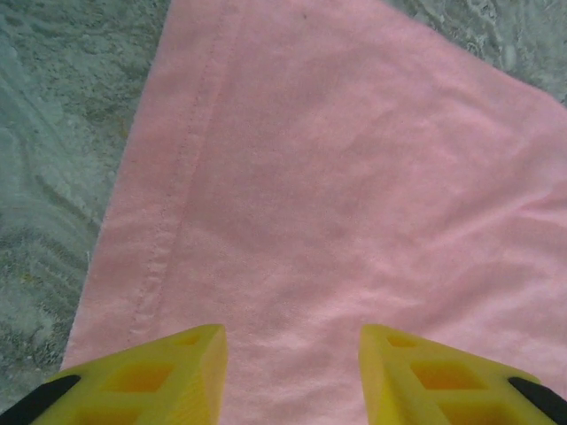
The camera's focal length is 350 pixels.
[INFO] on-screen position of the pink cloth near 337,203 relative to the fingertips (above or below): above
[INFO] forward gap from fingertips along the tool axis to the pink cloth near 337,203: 0.053 m
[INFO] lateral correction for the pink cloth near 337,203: right
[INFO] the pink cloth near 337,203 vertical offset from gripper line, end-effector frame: 0.018 m up
